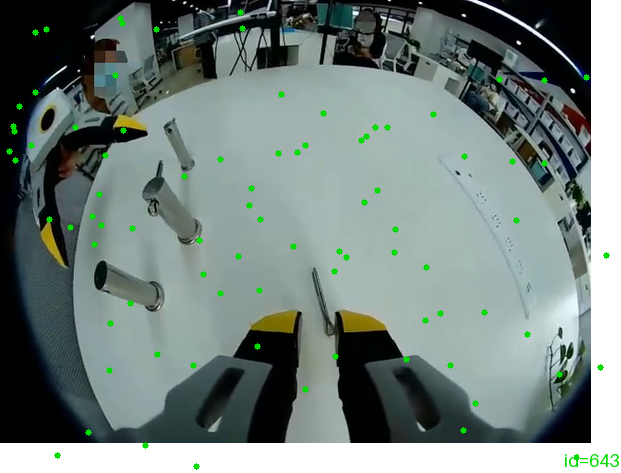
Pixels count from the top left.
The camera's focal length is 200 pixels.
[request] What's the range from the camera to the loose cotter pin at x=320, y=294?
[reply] 13.6cm
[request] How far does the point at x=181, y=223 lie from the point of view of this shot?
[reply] 12.6cm
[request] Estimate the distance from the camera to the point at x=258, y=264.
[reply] 14.5cm
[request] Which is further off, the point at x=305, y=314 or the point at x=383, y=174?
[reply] the point at x=383, y=174
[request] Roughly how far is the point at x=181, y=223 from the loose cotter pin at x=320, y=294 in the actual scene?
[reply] 11.8cm
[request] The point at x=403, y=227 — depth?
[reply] 17.0cm
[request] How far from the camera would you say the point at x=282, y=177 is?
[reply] 19.0cm
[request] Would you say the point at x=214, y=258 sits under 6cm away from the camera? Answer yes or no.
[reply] no
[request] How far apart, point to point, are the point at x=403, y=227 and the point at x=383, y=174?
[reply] 6.7cm
